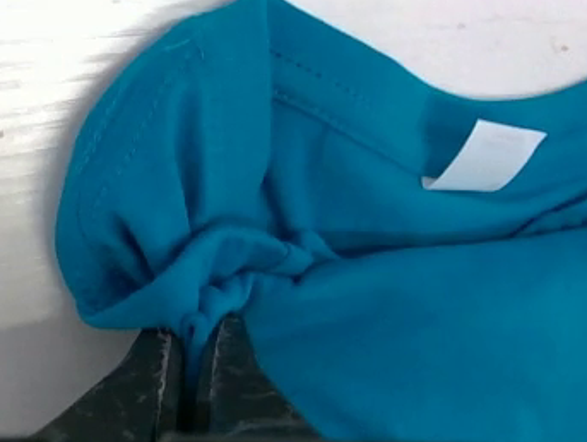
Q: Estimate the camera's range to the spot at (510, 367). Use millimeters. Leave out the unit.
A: 199
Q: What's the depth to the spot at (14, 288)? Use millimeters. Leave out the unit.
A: 128
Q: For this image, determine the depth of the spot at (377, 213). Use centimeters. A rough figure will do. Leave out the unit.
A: 17
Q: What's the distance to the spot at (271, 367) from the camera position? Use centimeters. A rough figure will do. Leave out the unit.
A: 16
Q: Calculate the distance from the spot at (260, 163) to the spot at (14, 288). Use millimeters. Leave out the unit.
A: 59
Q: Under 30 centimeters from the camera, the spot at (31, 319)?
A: yes
